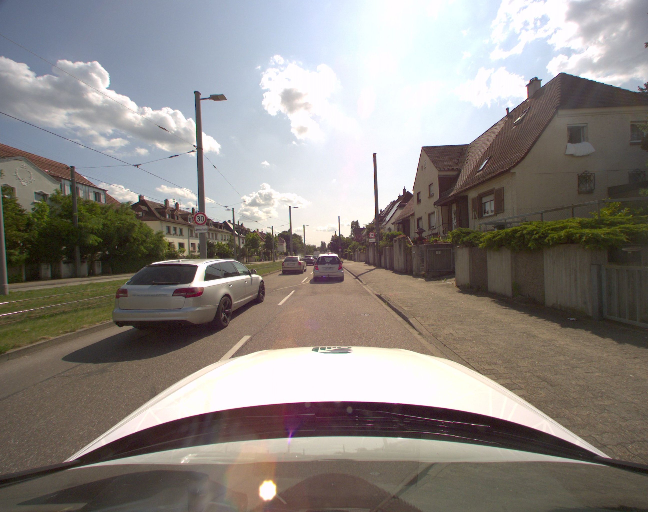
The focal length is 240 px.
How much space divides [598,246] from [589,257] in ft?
0.94

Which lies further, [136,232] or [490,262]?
[136,232]

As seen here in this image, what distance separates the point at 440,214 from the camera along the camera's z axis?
20327 mm

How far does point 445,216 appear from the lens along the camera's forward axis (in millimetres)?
18839

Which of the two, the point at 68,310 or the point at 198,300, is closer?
the point at 198,300

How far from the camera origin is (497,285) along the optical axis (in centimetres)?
716

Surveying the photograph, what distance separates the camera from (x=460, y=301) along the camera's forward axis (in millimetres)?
6735

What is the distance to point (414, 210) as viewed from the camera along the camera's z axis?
86.7 feet

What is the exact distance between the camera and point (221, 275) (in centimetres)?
604

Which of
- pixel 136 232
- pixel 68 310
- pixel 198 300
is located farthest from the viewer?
pixel 136 232

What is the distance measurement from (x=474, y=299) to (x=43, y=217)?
111 ft

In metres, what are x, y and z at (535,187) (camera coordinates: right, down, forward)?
(10.22, -3.25, 11.96)

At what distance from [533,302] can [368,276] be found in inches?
373

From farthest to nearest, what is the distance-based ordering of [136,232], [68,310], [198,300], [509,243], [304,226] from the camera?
[304,226]
[136,232]
[68,310]
[509,243]
[198,300]

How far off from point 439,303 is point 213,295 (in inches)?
221

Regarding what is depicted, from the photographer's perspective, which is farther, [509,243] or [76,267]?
[76,267]

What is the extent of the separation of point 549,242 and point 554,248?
9.1 inches

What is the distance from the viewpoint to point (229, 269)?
19.6ft

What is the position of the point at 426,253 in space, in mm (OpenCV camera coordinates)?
(5037, -58, 12530)

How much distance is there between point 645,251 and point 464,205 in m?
12.3

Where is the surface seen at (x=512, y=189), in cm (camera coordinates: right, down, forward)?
(929, -324, 1222)

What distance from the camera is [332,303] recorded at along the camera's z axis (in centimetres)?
755

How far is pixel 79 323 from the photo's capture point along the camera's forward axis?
16.5 feet
